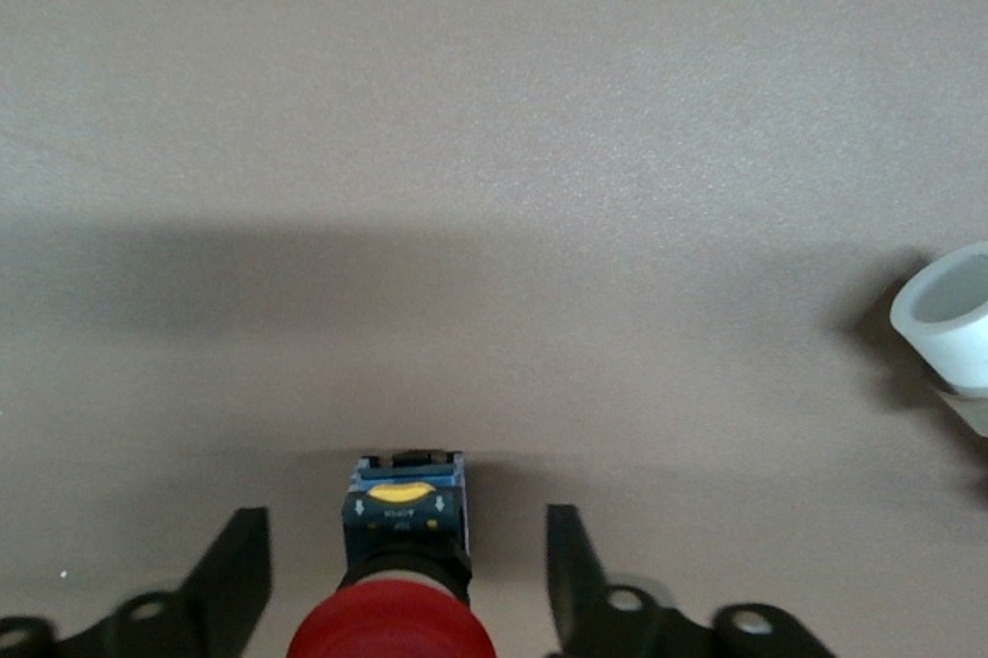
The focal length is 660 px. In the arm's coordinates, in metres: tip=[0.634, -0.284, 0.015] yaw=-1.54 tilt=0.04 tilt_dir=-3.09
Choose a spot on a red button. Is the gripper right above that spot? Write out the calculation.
Red button: at (394, 650)
Spot straight below the gripper: (408, 535)
Gap right in the image ≈ 0.001 m
Gap up in the image ≈ 0.007 m (measured parallel to the ground, though from here the point appears below the landing spot)
Image right, in the arm's axes = (cos(yaw), sin(yaw)) = (cos(-1.54), sin(-1.54)) = (0.031, -1.000)
Image up, in the arm's axes = (-sin(yaw), cos(yaw)) = (1.000, 0.031)
Move = gap right * image right + gap up * image up = 0.001 * (0.031, -1.000) + 0.007 * (1.000, 0.031) = (0.007, -0.001) m
Target = tip + move = (0.634, -0.284) + (0.007, -0.001) = (0.641, -0.285) m
Length of the move = sqrt(0.007^2 + (-0.001)^2) = 0.007 m
Lined up (within 0.02 m)? 0.007 < 0.02, so yes
